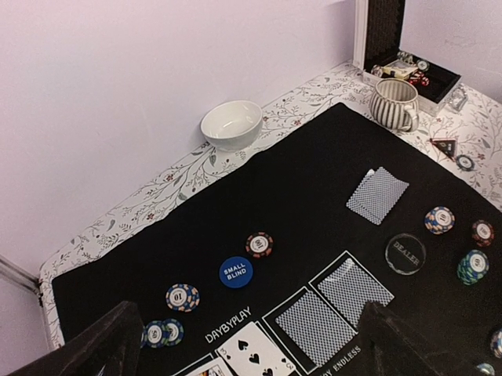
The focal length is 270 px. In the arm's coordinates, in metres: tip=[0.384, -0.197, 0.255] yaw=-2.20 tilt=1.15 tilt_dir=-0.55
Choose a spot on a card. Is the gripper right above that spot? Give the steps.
Card: pixel (249, 352)
Where the gripper would land: (288, 354)
Error right in the image ~ -0.048 m
Error up in the image ~ 0.005 m
Image right, in the arm's axes = (cos(yaw), sin(yaw)) = (cos(-2.20), sin(-2.20)) = (-0.589, -0.808)
Image up, in the arm's axes = (-sin(yaw), cos(yaw)) = (0.808, -0.589)
Move = error right * image right + error up * image up = -0.048 * (-0.589, -0.808) + 0.005 * (0.808, -0.589) = (0.032, 0.036) m
New position = tip + move = (0.384, -0.197) + (0.032, 0.036) = (0.416, -0.161) m
Length of the move = sqrt(0.032**2 + 0.036**2) = 0.048 m
Lined up (within 0.02 m)? 0.048 >= 0.02, so no
